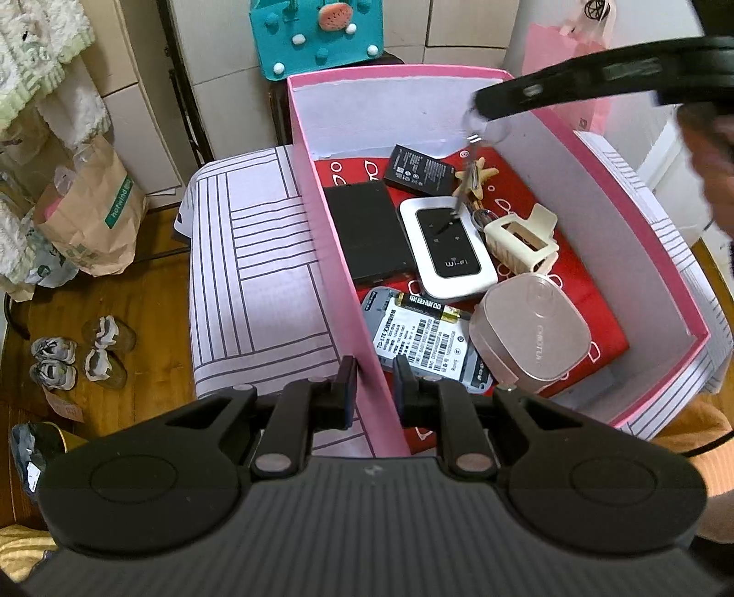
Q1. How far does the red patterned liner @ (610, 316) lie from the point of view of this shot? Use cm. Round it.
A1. About 22 cm.

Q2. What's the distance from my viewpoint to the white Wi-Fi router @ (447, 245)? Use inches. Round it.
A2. It's 10 in away.

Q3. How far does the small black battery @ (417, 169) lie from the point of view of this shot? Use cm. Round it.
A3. The small black battery @ (417, 169) sits about 31 cm away.

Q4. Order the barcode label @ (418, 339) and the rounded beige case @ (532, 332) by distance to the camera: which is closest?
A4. I'd say the rounded beige case.

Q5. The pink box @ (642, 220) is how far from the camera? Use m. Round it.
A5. 0.18 m, roughly.

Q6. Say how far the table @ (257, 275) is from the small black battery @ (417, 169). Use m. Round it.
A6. Around 0.17 m, point to point.

